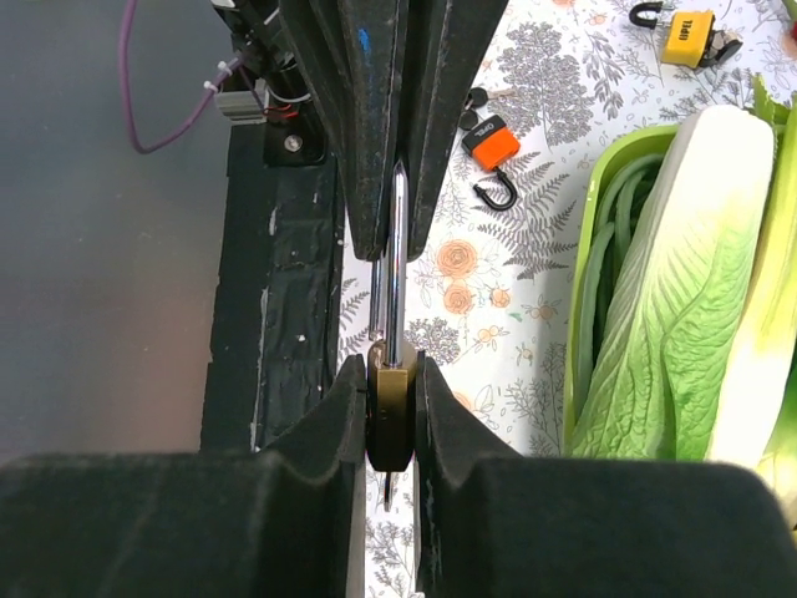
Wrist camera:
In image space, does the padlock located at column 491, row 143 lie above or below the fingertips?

above

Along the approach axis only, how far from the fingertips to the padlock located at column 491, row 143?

approximately 13.7 in

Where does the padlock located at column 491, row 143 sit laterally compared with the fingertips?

3.5 in right

